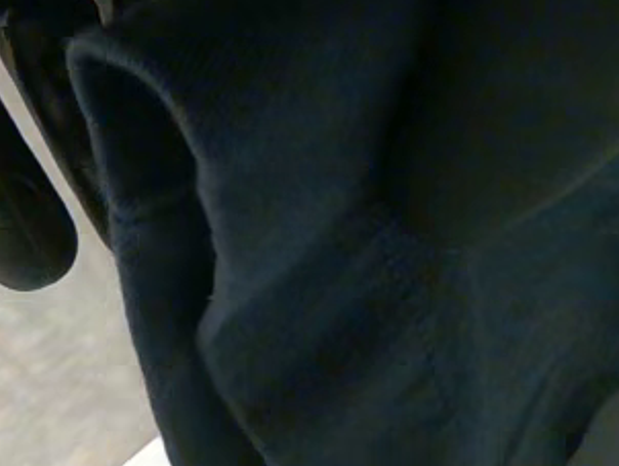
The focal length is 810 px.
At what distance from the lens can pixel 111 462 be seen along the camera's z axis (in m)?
0.70

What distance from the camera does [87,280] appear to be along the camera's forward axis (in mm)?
709

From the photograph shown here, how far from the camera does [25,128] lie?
0.70m

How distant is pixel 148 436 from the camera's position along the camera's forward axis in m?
0.72

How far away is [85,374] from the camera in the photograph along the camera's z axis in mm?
701
